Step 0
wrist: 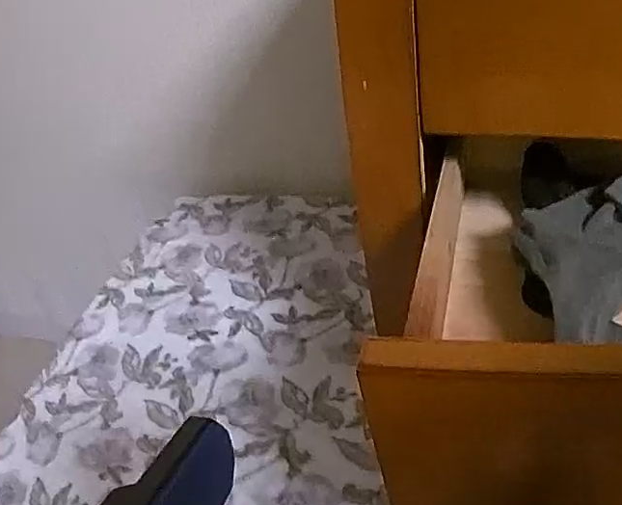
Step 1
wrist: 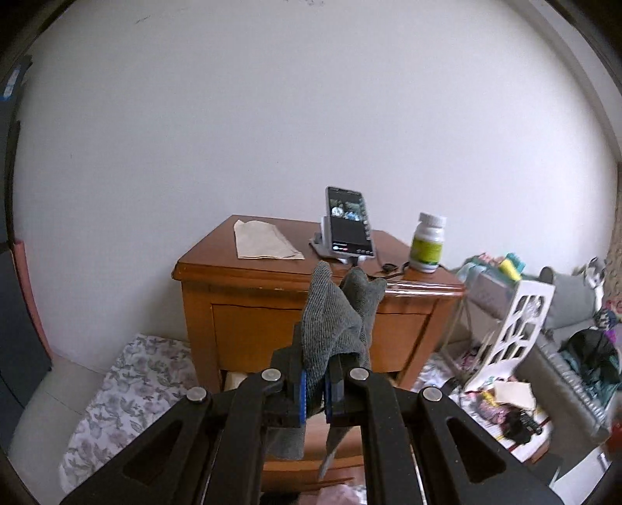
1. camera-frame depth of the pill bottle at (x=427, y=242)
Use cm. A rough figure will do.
37 cm
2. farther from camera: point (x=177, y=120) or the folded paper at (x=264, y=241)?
Point (x=177, y=120)
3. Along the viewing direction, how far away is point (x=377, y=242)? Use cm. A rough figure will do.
55 cm
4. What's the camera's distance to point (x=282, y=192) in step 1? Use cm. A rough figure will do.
65 cm
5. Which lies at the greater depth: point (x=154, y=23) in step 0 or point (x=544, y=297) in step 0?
Point (x=154, y=23) in step 0
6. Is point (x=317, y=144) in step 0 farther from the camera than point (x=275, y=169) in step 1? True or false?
True
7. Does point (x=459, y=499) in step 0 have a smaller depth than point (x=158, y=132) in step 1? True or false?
True
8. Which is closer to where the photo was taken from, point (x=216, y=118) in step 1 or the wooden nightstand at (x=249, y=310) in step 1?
The wooden nightstand at (x=249, y=310) in step 1
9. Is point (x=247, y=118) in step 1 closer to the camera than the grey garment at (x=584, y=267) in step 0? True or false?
False
